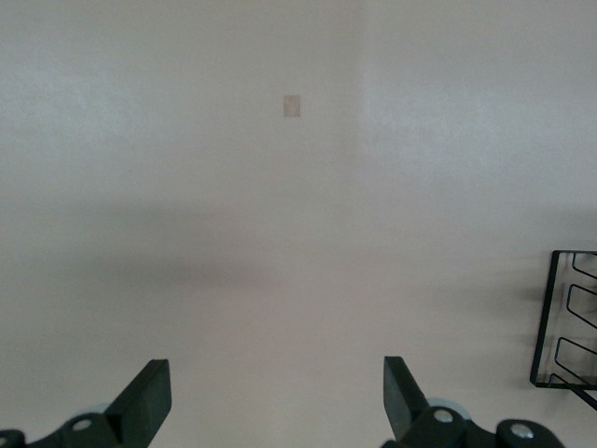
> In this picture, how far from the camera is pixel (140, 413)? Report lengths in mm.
123 millimeters.
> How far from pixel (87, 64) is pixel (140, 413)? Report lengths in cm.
53.5 centimeters.
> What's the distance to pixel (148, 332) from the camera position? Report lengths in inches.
22.5 inches.
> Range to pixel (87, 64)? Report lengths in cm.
50.0 centimeters.
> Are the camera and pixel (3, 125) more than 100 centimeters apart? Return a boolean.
False
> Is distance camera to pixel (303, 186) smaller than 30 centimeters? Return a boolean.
False
